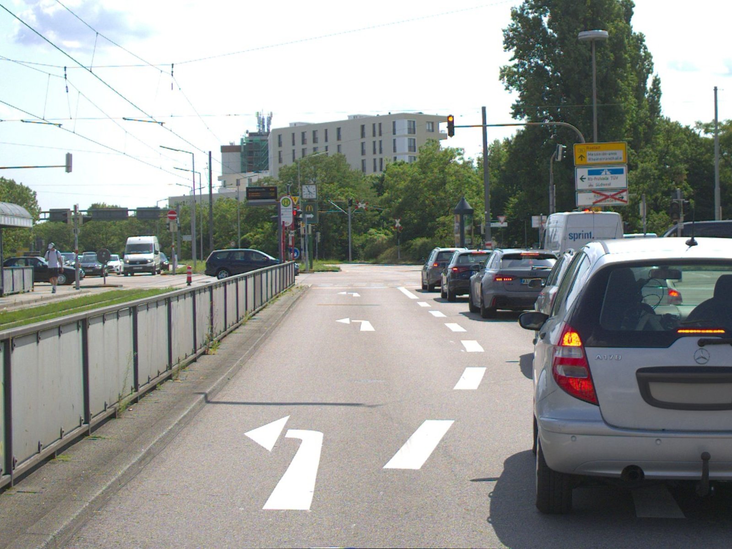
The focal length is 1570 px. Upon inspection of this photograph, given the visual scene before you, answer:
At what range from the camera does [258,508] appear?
905 centimetres

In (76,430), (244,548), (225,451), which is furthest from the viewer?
(225,451)

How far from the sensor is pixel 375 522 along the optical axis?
8.78 metres

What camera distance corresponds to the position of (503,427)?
43.7 ft

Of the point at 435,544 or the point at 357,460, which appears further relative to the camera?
the point at 357,460

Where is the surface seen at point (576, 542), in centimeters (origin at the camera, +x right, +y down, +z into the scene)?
(109, 138, 812)

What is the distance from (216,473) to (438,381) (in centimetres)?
744

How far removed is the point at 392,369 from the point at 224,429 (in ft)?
21.8

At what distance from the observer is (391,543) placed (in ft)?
26.6

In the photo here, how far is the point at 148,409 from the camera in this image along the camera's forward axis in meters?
13.8

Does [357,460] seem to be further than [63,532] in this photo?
Yes

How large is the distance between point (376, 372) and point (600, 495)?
1069 cm

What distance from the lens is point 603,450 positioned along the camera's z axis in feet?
26.7

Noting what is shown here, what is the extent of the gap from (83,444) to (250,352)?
1028 cm

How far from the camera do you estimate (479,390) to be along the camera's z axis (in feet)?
54.9

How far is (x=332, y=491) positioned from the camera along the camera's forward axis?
988cm

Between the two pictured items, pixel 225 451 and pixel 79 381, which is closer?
pixel 79 381

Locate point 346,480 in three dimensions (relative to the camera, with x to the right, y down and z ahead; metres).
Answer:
(-0.13, 1.35, 10.37)

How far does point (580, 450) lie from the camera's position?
321 inches

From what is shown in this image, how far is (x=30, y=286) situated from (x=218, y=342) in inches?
1317

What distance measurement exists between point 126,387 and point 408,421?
253 cm

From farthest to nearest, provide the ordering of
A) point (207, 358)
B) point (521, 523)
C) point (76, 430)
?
1. point (207, 358)
2. point (76, 430)
3. point (521, 523)

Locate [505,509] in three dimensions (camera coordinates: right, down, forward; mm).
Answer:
(824, 1383, 9268)
